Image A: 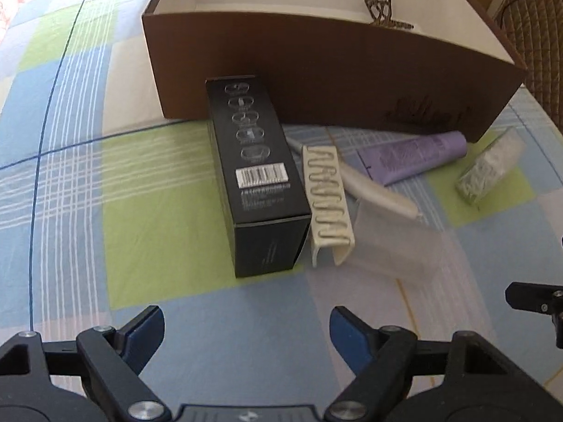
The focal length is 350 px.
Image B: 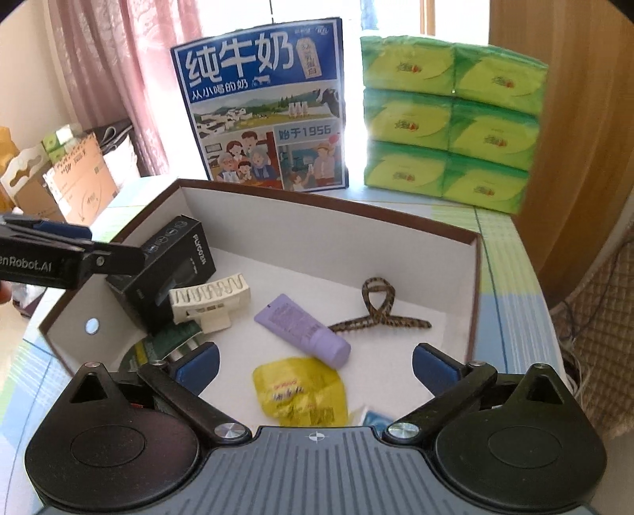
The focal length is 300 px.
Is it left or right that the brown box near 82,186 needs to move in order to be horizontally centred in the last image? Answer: Right.
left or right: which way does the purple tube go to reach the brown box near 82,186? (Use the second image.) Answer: Left.
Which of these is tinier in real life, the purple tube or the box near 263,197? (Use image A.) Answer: The purple tube.
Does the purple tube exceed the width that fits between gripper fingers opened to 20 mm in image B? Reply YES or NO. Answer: YES.
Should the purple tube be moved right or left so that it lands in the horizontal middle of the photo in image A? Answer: Left.
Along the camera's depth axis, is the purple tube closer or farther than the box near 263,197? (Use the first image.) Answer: Farther.
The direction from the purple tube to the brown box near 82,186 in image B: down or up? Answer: Up.
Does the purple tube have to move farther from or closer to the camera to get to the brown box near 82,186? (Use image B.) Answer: Farther.
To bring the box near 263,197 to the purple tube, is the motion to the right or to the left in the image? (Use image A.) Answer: Right.
